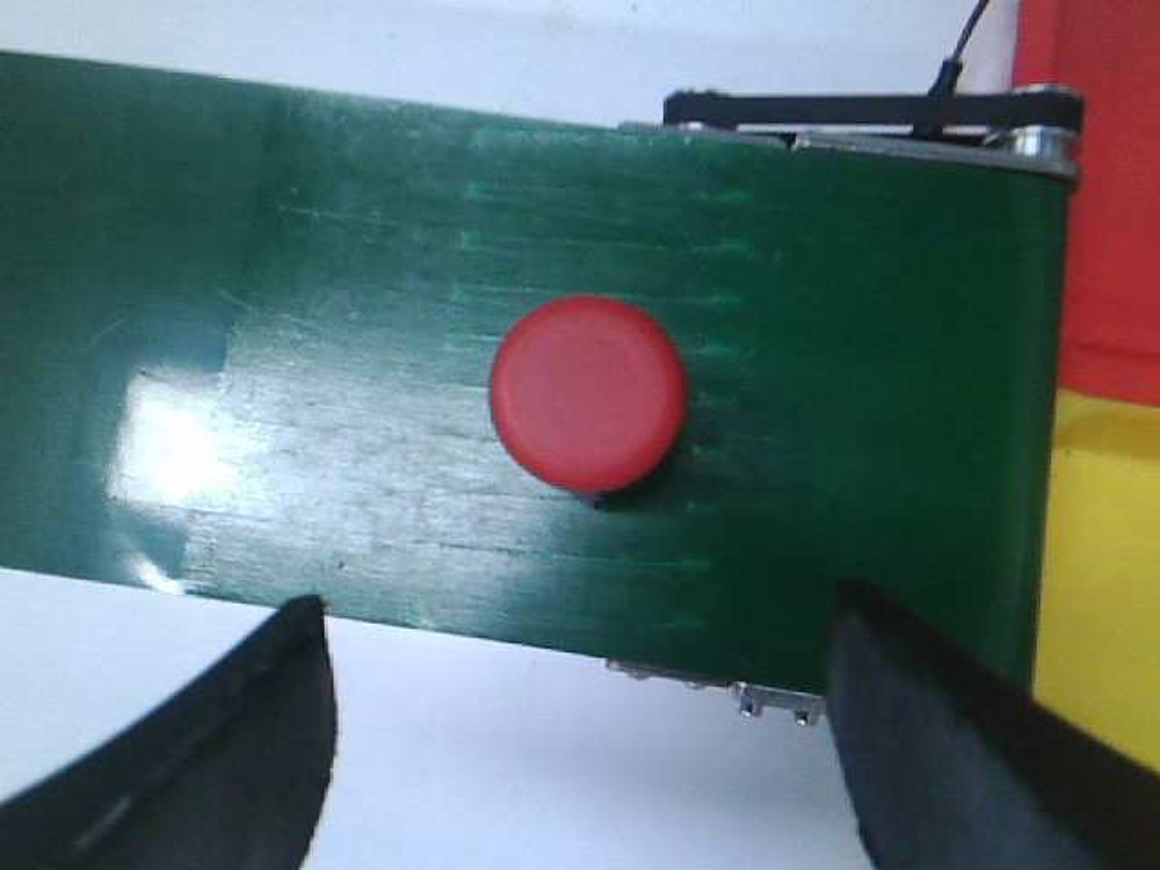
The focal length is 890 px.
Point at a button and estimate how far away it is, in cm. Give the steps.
Pixel: (586, 370)
Edges: (490, 394), (686, 394)
Apparent size = 686 − 490 = 196 px
Physical size ≈ 3.8 cm
Depth = focal length × physical size ÷ apparent size = 890 × 3.8 ÷ 196 = 17.3 cm
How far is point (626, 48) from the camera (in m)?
0.326
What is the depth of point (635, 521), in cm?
23.7
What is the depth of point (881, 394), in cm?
23.8
